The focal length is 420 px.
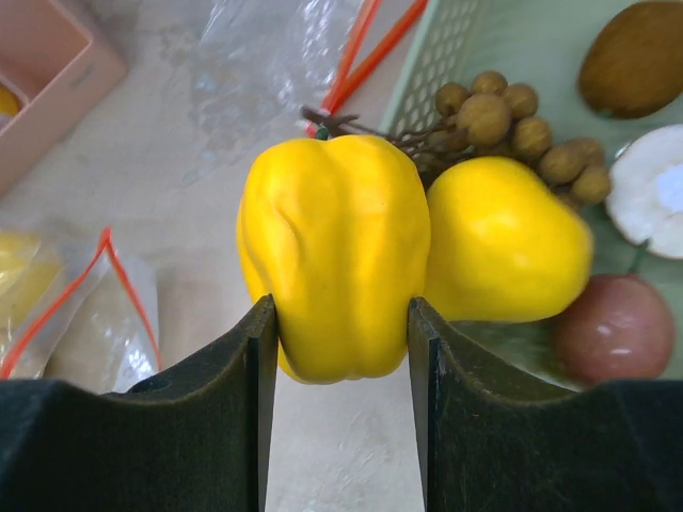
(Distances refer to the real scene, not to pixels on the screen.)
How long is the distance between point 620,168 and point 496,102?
8.7 centimetres

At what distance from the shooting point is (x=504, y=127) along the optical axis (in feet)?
0.731

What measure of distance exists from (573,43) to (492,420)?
0.319 metres

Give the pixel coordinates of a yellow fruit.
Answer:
(507, 240)

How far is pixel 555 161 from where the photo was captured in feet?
0.734

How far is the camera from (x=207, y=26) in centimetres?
38.7

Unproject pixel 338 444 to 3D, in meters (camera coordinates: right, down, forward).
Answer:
(-0.007, 0.127, 0.289)

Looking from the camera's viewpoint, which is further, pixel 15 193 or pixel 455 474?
pixel 15 193

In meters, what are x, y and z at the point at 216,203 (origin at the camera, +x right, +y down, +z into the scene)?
(-0.111, -0.049, 0.351)

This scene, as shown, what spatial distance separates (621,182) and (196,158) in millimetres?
319

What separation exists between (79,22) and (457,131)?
1.166 feet

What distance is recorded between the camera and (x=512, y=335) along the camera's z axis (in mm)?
263

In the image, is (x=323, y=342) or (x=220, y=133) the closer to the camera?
(x=323, y=342)

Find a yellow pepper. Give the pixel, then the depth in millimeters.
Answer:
(336, 267), 132 millimeters

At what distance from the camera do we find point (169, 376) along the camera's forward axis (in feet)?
0.266

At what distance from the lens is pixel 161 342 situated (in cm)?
34.3

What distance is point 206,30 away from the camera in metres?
0.386

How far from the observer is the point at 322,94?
33.9 cm

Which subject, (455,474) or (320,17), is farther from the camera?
(320,17)
